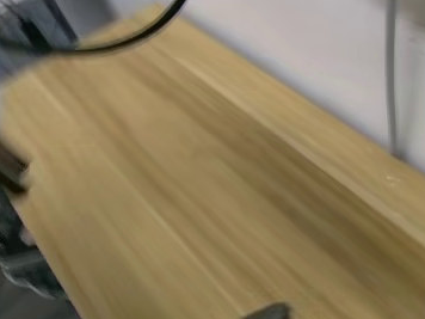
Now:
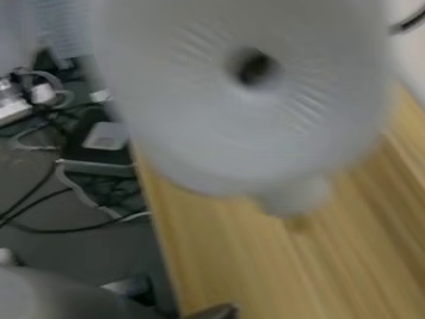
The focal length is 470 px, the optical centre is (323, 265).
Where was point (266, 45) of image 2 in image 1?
out of view
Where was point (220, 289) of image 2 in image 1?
out of view
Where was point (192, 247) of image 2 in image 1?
[106, 300]
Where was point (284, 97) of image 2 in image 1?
out of view
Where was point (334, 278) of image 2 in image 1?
[251, 281]
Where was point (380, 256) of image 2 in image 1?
[290, 244]
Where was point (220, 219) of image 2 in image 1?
[127, 263]
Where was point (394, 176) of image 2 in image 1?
[286, 164]
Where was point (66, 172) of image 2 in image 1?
[17, 274]
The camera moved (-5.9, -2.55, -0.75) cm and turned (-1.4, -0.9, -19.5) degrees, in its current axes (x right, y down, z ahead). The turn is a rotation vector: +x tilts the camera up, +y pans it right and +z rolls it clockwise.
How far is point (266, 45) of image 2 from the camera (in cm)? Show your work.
Match in image 1: out of view, so can't triangulate
Depth ≈ 7.9 cm
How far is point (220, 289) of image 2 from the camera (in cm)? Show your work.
Match in image 1: out of view, so can't triangulate
Depth ≈ 36.3 cm
